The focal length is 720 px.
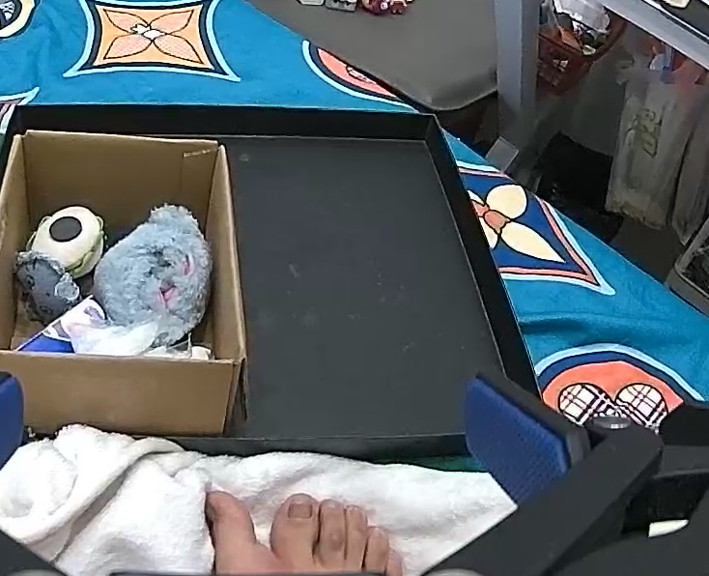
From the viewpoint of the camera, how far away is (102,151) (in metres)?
0.491

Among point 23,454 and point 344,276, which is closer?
point 23,454

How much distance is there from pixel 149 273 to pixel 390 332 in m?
0.195

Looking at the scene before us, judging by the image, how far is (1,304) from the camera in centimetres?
41.0

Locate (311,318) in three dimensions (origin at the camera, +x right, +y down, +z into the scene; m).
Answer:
(-0.033, 0.023, 0.550)

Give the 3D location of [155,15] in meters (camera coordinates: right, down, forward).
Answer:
(-0.236, -0.327, 0.801)

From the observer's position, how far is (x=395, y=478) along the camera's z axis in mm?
455

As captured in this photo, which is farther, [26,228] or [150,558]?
[26,228]

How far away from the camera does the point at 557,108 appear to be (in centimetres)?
107.9

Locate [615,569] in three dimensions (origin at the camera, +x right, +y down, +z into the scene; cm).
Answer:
(2.7, 2.8, 6.5)

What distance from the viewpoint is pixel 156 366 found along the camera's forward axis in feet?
1.226

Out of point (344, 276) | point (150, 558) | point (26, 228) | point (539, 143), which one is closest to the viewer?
point (150, 558)

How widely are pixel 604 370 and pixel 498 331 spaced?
10.3cm

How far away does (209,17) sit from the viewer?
0.816 metres

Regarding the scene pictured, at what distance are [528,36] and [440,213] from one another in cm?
27.8

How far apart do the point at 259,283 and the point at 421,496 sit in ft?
0.704

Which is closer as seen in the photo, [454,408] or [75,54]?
[454,408]

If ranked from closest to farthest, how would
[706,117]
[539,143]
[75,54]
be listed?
1. [75,54]
2. [706,117]
3. [539,143]

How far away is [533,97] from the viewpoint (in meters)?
0.936

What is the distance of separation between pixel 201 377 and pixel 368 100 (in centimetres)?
46.0

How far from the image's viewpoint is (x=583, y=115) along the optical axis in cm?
115.1

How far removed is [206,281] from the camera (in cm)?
46.4

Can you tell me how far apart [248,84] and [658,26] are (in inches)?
16.84
